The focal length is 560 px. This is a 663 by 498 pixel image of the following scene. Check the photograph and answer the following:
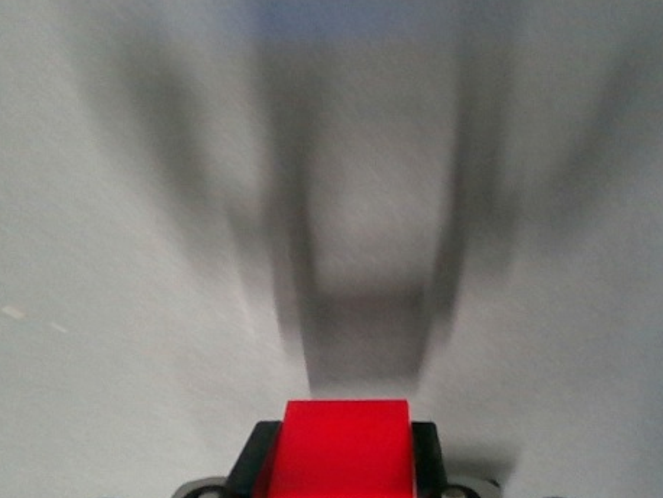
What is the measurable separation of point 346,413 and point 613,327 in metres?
0.092

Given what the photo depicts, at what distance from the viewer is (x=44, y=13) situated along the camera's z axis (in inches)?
4.59

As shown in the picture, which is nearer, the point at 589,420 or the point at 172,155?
the point at 172,155

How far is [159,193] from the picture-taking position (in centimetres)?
14.2

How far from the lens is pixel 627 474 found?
0.724ft

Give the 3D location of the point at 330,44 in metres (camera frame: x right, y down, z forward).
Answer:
(0.000, -0.044, 0.120)

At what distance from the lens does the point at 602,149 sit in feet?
0.452

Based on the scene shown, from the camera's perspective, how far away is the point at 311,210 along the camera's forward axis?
147 mm

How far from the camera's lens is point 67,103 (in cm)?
12.6

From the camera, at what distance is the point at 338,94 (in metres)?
0.128

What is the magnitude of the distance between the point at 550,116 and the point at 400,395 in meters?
0.104

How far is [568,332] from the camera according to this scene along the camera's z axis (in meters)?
0.174

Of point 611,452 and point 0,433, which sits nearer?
point 0,433

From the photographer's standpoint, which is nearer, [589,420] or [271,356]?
[271,356]

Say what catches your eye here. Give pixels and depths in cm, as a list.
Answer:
- red cube (339, 488): 12.8 cm

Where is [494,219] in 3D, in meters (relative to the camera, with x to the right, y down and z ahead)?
(0.044, -0.008, 0.149)

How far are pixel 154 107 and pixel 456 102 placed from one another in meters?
0.069

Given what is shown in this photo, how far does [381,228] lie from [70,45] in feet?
0.269
